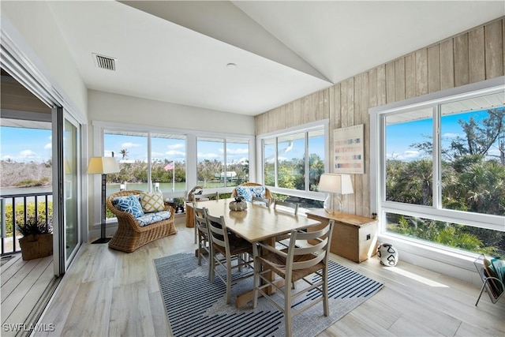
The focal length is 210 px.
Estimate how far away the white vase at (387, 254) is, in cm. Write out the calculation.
Endpoints: (387, 243), (387, 266)
Actual span ≈ 30.5 cm
Span in pixels = 266 − 243 = 23 px
Depth = focal length × actual span / span in pixels = 210 × 30.5 / 23 = 278.5 cm
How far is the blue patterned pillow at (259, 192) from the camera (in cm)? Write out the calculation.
Endpoints: (251, 191), (265, 191)
Actual span ≈ 35.4 cm
Span in pixels = 265 − 251 = 14 px
Depth = focal length × actual span / span in pixels = 210 × 35.4 / 14 = 531.0 cm
